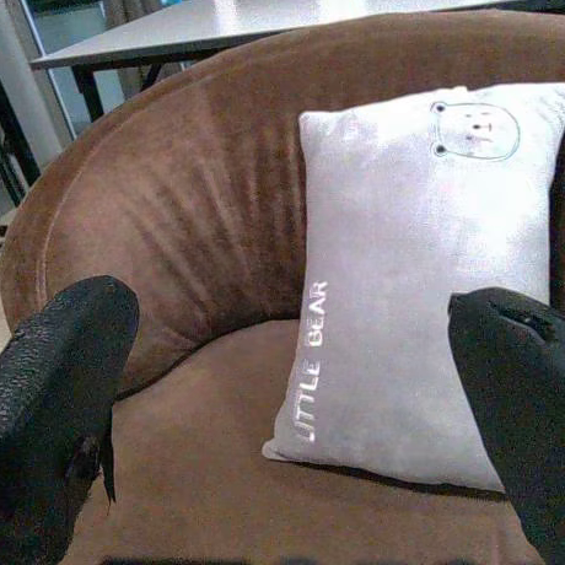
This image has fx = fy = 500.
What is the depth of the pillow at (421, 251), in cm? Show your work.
True span ≈ 38.1 cm
Edge pixels: (396, 478), (440, 90)
Apparent span = √((440 − 396)² + (478 − 90)²) = 390 px
Depth = focal length × true span ÷ apparent span = 500 × 38.1 ÷ 390 = 48.8 cm
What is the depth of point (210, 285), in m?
0.692
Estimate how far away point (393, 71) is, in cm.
60.8
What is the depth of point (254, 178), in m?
0.664
